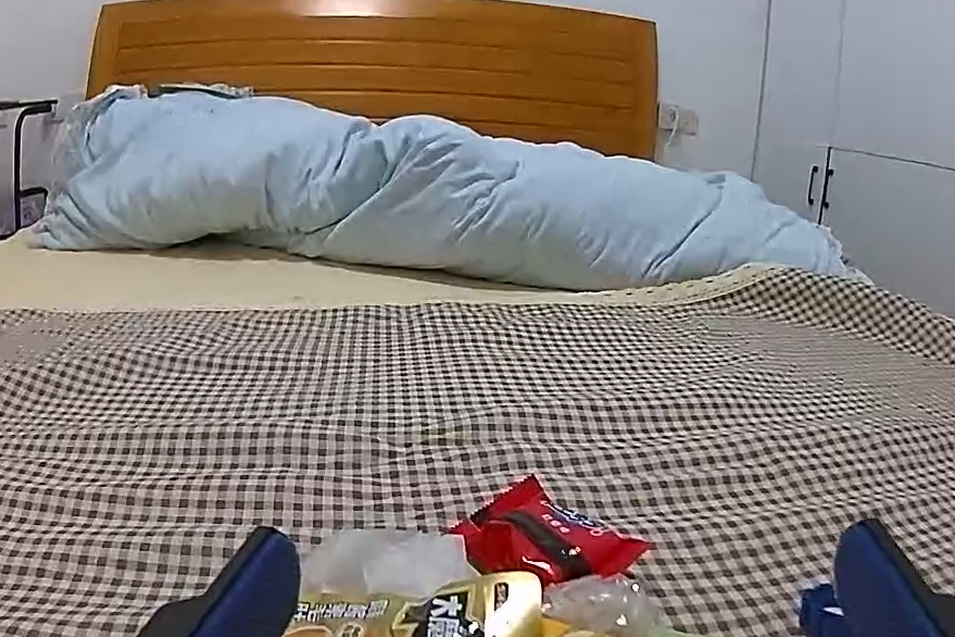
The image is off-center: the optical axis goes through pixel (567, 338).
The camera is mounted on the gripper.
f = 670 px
quick one: x, y, z of the red snack wrapper from the camera in mm? axes x right, y down, z forward.
(-23, 96, 334)

